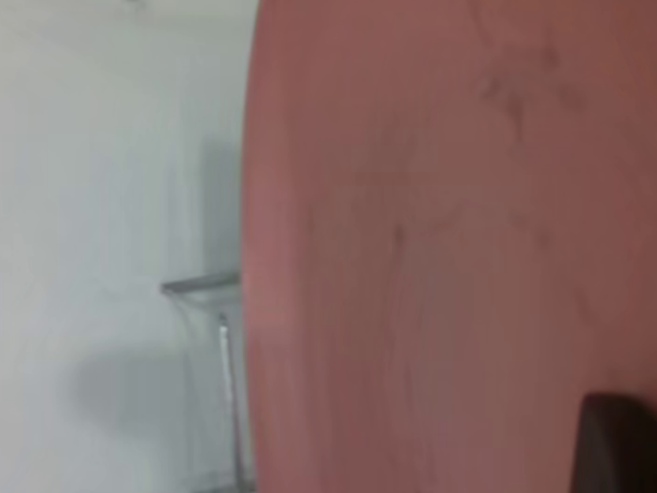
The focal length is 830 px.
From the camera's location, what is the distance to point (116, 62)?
1.166 feet

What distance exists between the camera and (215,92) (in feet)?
1.204

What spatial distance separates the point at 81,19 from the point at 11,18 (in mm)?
27

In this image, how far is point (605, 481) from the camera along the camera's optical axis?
0.346 ft

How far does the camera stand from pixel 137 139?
1.160 feet

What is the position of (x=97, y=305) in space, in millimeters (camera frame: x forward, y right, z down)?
(340, -94, 24)

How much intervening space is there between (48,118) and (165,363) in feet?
0.365

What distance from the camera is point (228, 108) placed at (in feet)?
1.207

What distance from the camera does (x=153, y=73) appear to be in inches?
14.16

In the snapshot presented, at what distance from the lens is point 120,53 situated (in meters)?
0.356

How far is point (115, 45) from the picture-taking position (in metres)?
0.356

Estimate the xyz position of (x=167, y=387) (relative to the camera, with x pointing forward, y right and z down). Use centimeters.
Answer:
(34.4, -6.7, 5.8)

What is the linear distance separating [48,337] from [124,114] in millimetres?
98

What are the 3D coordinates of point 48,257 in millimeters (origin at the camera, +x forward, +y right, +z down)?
(337, -112, 4)

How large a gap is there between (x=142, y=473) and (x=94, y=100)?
0.155 m

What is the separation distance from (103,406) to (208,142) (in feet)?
0.390

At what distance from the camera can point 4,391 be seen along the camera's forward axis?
1.067 ft

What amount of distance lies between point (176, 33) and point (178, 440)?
6.85 inches
